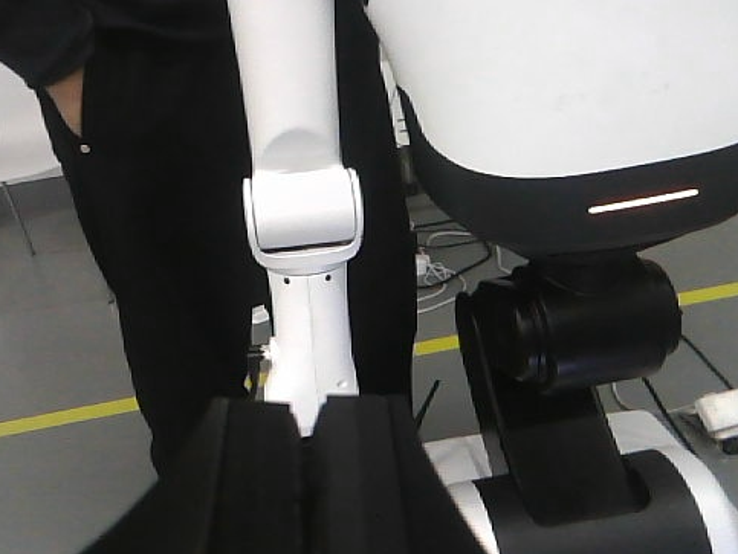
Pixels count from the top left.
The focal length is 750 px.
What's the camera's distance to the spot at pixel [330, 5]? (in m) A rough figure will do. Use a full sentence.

From where the picture was taken, the spot at pixel [330, 5] is about 0.57 m away.

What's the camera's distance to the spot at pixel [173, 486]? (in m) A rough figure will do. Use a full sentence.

From where the picture was taken, the spot at pixel [173, 486] is about 0.09 m away.

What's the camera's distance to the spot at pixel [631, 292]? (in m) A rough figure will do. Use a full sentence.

From where the picture was taken, the spot at pixel [631, 292] is about 0.69 m away.

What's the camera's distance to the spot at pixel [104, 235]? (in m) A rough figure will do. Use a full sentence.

From where the picture was taken, the spot at pixel [104, 235] is about 0.80 m away.

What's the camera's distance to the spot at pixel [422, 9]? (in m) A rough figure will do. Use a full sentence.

From where the picture was taken, the spot at pixel [422, 9] is about 0.53 m away.

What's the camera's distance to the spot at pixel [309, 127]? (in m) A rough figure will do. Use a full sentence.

From where the picture was taken, the spot at pixel [309, 127] is about 0.60 m away.

